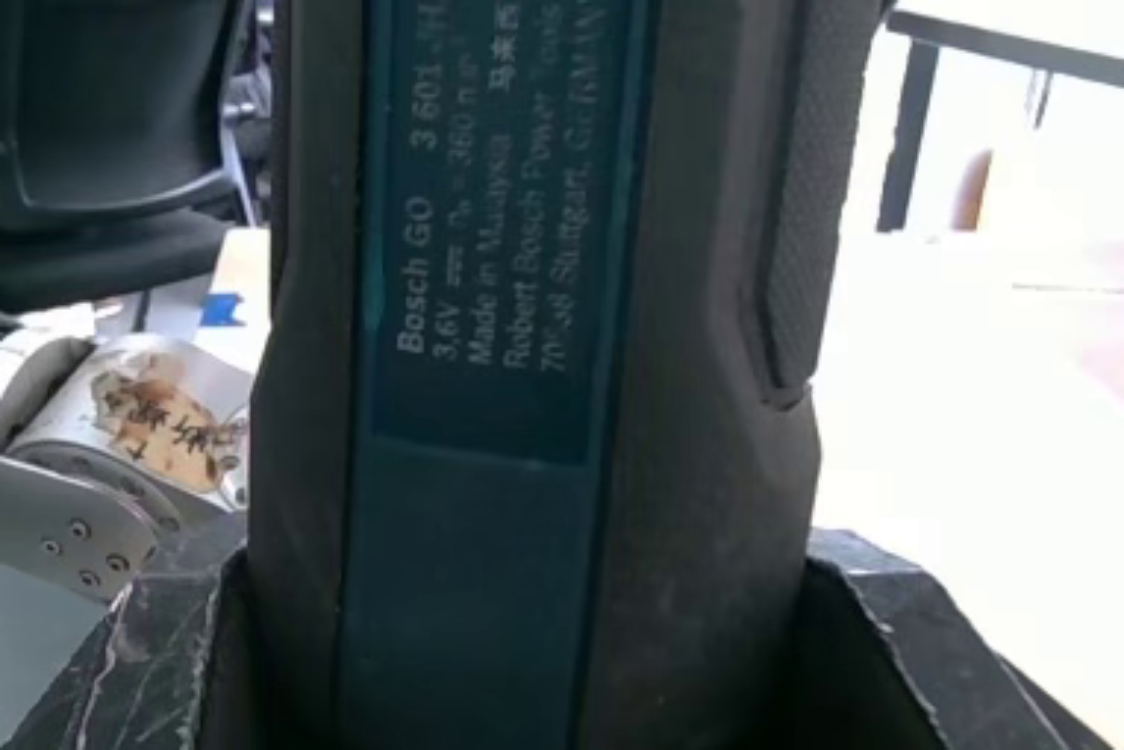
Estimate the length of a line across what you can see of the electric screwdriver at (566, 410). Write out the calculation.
Real size ≈ 3.3 cm
Endpoints: (257, 397), (813, 421)
Apparent size = sqrt((813 - 257)^2 + (421 - 397)^2) = 557 px
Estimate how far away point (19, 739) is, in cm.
6.6
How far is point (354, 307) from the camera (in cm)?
6.6
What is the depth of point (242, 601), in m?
0.081
